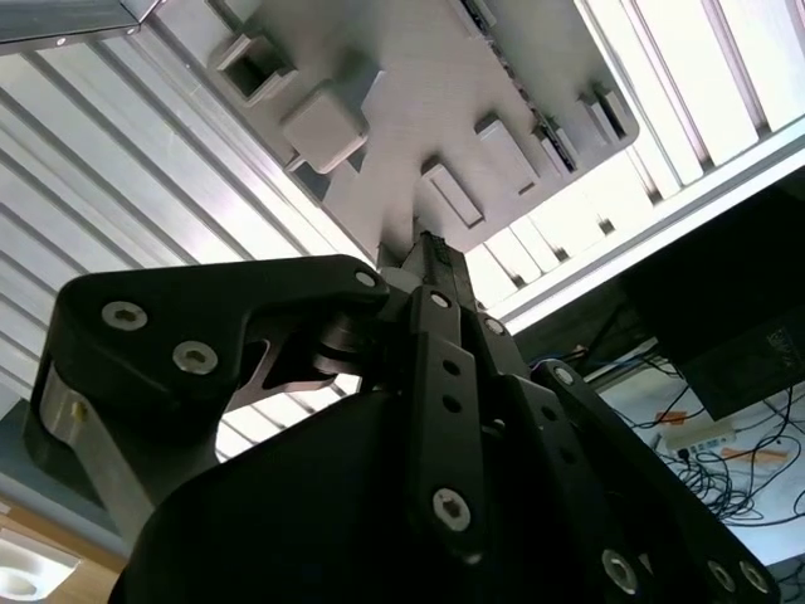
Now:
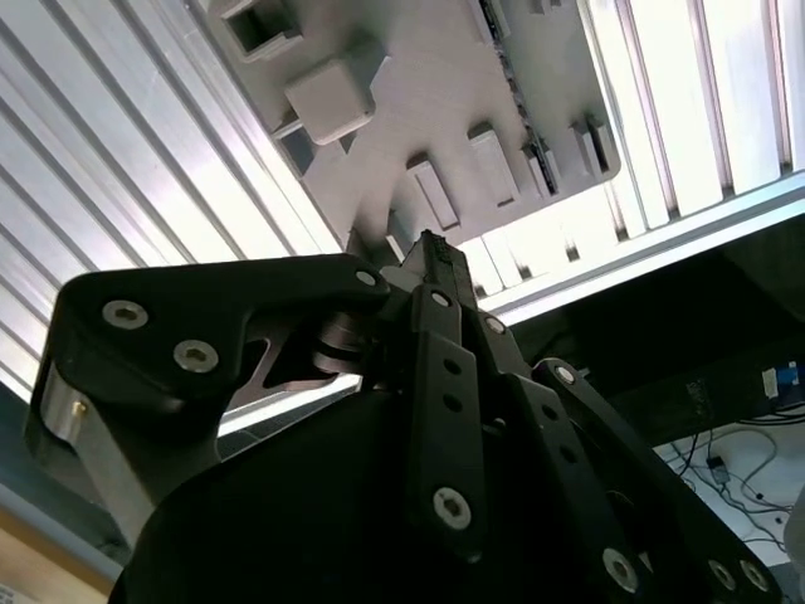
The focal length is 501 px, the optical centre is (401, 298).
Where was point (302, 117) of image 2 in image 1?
[300, 150]
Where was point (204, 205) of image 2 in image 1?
[238, 247]
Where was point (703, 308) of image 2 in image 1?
[771, 254]
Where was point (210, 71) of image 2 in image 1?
[220, 121]
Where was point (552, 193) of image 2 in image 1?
[571, 170]
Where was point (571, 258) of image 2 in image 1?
[606, 231]
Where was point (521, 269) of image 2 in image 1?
[556, 252]
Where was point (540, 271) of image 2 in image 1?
[576, 250]
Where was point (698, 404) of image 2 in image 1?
[785, 355]
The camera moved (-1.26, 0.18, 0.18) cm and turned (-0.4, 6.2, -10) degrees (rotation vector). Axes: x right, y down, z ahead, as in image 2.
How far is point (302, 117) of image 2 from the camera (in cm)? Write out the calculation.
Same point in image 1: (300, 150)
Lens distortion: small
With the camera's turn undone = (300, 150) rotated by (0.4, -6.2, 10) degrees = (271, 122)
Disparity in x = 271 - 302 = -31 px
Pixels from centre = 271 - 401 = -130 px
Depth = (focal length * move right - pixels from centre * move ahead) / disparity = (501 * (-1.26) - (-130) * 0.18) / (-31) = (-631.26 - (-23.4)) / (-31) = -607.86 / (-31) = 19.6 cm
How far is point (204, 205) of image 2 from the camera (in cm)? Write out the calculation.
Same point in image 1: (238, 247)
Lens distortion: small
With the camera's turn undone = (238, 247) rotated by (0.4, -6.2, 10) degrees = (188, 208)
Disparity in x = 188 - 204 = -16 px
Pixels from centre = 188 - 401 = -213 px
Depth = (focal length * move right - pixels from centre * move ahead) / disparity = (501 * (-1.26) - (-213) * 0.18) / (-16) = (-631.26 - (-38.34)) / (-16) = -592.92 / (-16) = 37.1 cm
